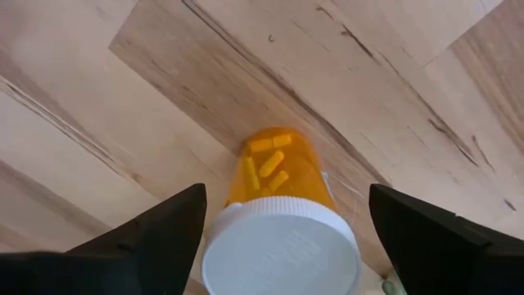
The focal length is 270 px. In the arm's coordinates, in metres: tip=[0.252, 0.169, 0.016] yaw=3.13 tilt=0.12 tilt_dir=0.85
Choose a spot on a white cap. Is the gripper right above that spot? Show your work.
White cap: at (282, 249)
Spot straight below the gripper: (292, 192)
Offset right in the picture: about -0.003 m
Offset up in the picture: about 0.009 m, after correcting for the viewing angle (in raw pixels, the point is below the landing spot)
Picture right, in the arm's axes = (cos(yaw), sin(yaw)) = (cos(3.13), sin(3.13)) = (-1.000, 0.012)
Picture up, in the arm's axes = (-sin(yaw), cos(yaw)) = (-0.012, -1.000)
Move = offset right * picture right + offset up * picture up = -0.003 * (-1.000, 0.012) + 0.009 * (-0.012, -1.000) = (0.003, -0.009) m
Goal = tip + move = (0.252, 0.169) + (0.003, -0.009) = (0.255, 0.160) m
Distance to move = sqrt(0.003^2 + (-0.009)^2) = 0.009 m
Lined up (within 0.02 m)? 0.009 < 0.02, so yes
